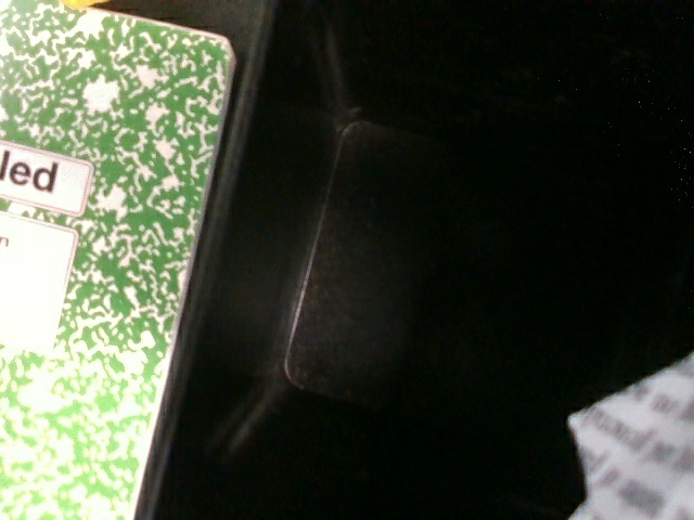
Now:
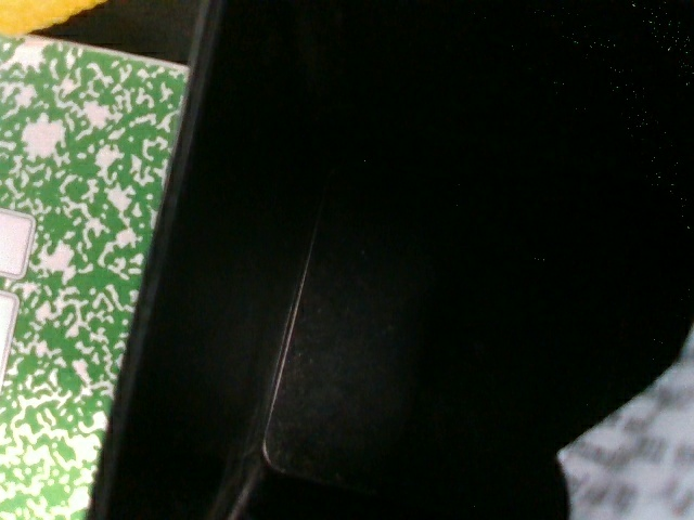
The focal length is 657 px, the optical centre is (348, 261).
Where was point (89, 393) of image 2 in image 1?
[137, 315]
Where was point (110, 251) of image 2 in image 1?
[156, 194]
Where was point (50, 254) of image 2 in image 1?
[106, 195]
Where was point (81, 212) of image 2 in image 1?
[133, 160]
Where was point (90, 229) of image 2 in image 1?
[140, 174]
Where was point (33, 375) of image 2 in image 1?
[89, 299]
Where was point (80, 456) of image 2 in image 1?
[129, 369]
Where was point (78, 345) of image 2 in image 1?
[129, 273]
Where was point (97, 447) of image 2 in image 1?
[144, 362]
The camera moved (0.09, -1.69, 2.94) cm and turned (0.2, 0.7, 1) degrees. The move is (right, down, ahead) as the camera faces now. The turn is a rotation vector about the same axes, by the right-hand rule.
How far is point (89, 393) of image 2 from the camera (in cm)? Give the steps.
In image 1: (137, 315)
Lens distortion: small
Without the rotation = (137, 315) rotated by (-0.2, -0.7, -1) degrees = (129, 321)
Shift in y = 321 - 393 = -72 px
Pixels from centre = 321 - 261 = 60 px
Depth = (focal length · move down - pixels from centre · move ahead) / shift = (657 · (-1.69) - 60 · 2.94) / (-72) = (-1110.33 - 176.4) / (-72) = -1286.73 / (-72) = 17.9 cm
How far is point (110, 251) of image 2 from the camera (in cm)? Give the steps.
In image 1: (156, 194)
Lens distortion: small
Without the rotation = (156, 194) rotated by (-0.2, -0.7, -1) degrees = (146, 200)
Shift in y = 200 - 251 = -51 px
Pixels from centre = 200 - 261 = -61 px
Depth = (focal length · move down - pixels from centre · move ahead) / shift = (657 · (-1.69) - (-61) · 2.94) / (-51) = (-1110.33 - (-179.34)) / (-51) = -930.99 / (-51) = 18.3 cm
